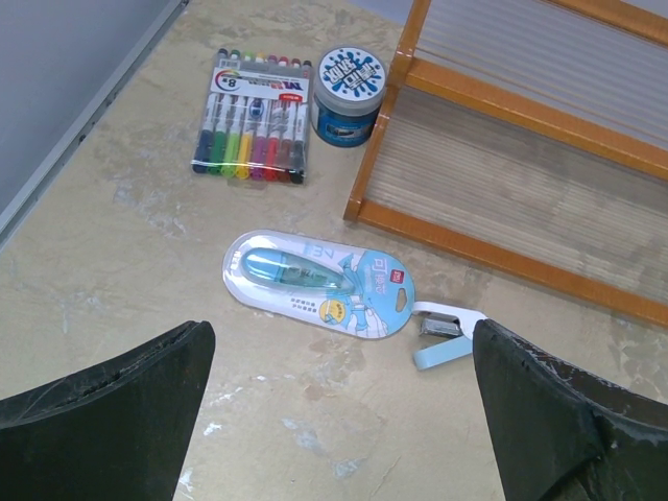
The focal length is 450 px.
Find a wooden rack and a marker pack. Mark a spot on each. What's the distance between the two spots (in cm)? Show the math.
Wooden rack: at (418, 73), depth ≈ 28.6 cm
Marker pack: at (255, 130), depth ≈ 42.2 cm
Offset in the image plane ≈ 13.7 cm
Depth offset = 42.2 − 28.6 = 13.6 cm
Distance = √(offset in the image plane² + depth offset²) = √(13.7² + 13.6²) = 19.3 cm
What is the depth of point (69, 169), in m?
0.39
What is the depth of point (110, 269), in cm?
37.0
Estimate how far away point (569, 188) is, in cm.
47.3
